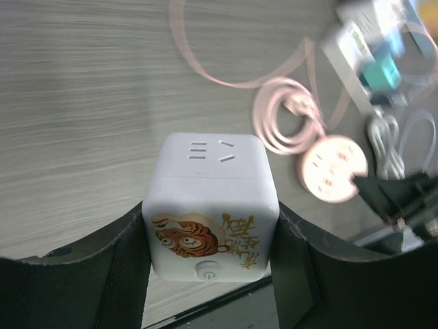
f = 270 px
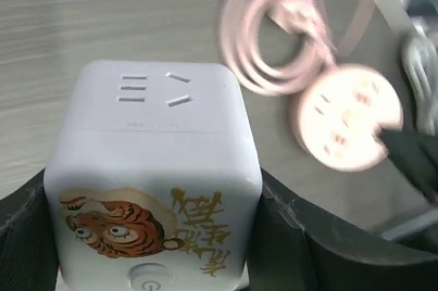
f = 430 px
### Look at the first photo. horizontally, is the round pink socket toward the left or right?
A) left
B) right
B) right

